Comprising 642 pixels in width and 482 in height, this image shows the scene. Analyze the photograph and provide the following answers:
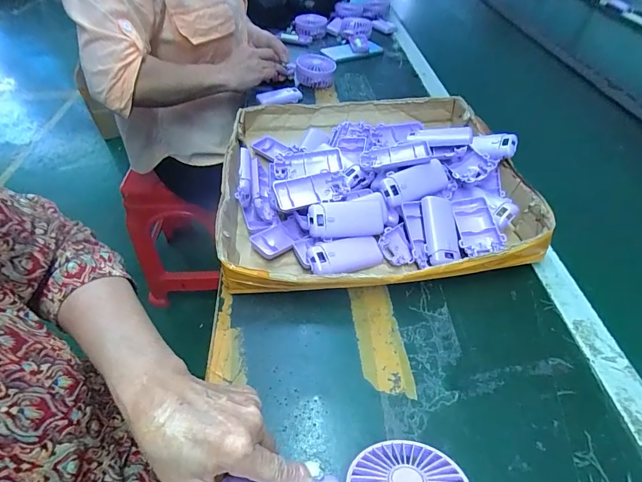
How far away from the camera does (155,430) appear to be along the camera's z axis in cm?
23.4

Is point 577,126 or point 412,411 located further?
point 577,126

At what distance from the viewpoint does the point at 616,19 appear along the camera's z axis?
1324mm

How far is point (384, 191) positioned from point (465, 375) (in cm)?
23.9

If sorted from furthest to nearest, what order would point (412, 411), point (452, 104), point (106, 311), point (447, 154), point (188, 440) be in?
1. point (452, 104)
2. point (447, 154)
3. point (412, 411)
4. point (106, 311)
5. point (188, 440)

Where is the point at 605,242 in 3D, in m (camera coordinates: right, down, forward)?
(0.658, 0.004, 0.832)

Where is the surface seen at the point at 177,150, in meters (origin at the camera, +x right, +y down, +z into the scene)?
(-0.331, -0.209, 0.834)

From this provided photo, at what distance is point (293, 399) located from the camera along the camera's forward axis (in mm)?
349

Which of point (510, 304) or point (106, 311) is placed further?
point (510, 304)

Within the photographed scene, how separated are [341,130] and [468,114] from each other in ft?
0.700

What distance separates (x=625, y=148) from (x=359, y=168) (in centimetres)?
71.4

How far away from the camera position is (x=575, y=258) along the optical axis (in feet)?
2.882

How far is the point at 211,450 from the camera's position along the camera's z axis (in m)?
0.228

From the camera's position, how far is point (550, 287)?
1.462 feet

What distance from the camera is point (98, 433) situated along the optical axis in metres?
0.275

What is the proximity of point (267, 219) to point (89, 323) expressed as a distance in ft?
0.820

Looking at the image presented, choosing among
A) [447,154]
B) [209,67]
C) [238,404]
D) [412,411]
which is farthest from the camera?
[209,67]

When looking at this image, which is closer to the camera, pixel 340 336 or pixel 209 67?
pixel 340 336

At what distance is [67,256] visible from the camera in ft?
1.033

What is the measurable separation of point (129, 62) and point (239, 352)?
0.507 meters

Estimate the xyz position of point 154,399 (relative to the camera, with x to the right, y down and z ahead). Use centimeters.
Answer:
(-11.4, 10.9, 24.7)

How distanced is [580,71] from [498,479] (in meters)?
1.104

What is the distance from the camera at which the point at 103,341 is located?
0.275 metres
